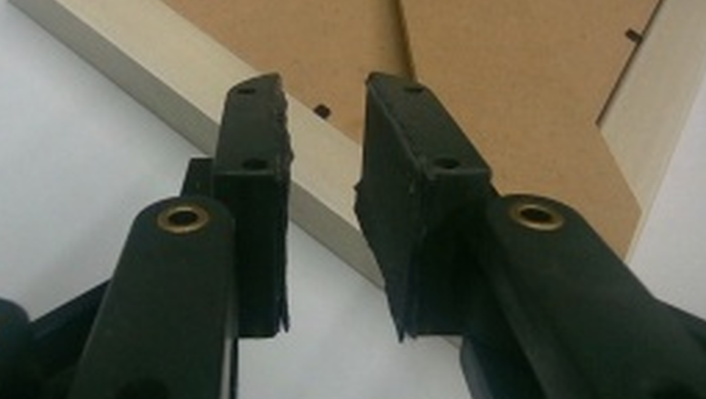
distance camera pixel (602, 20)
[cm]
23.5 cm
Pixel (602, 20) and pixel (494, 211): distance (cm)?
18.6 cm
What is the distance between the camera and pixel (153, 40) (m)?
0.167 m
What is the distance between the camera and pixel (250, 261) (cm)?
8.3 cm
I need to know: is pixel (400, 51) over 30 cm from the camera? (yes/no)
no
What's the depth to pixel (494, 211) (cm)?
8.0 cm
